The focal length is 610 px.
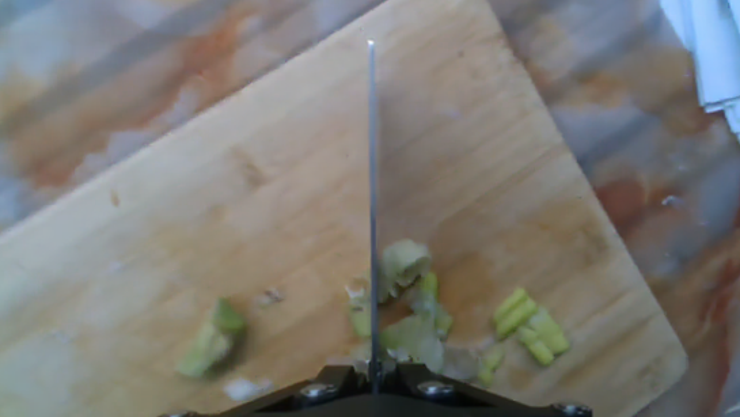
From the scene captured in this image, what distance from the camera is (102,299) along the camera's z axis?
26.0 cm

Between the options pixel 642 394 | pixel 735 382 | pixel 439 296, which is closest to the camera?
pixel 439 296

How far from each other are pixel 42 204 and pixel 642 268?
0.950ft

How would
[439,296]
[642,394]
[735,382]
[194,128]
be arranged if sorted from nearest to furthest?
[194,128]
[439,296]
[642,394]
[735,382]

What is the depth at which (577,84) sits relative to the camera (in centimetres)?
30.4

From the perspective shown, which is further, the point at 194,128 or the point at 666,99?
the point at 666,99

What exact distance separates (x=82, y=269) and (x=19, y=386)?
2.16 inches

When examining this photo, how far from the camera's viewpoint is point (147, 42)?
0.880ft

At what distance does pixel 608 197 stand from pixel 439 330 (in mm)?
113

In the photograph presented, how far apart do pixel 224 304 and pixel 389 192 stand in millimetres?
87

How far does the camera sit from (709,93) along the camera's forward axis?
31.2cm

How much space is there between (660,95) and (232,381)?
0.25 m

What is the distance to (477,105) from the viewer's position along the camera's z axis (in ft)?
0.91

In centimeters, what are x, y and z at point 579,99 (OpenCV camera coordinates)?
(10.5, -5.4, 30.4)

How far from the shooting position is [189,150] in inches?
10.21

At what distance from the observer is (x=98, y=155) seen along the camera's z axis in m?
0.27

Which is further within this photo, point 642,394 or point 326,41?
point 642,394

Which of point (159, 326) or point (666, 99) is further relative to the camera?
point (666, 99)

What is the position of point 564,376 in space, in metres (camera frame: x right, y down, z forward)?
(0.095, 0.082, 0.299)

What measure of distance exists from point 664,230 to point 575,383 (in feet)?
0.31

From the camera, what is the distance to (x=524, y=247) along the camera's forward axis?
0.949 feet

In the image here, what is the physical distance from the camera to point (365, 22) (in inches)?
10.46

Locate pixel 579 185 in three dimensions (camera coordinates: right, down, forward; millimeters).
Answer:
(100, -11, 291)
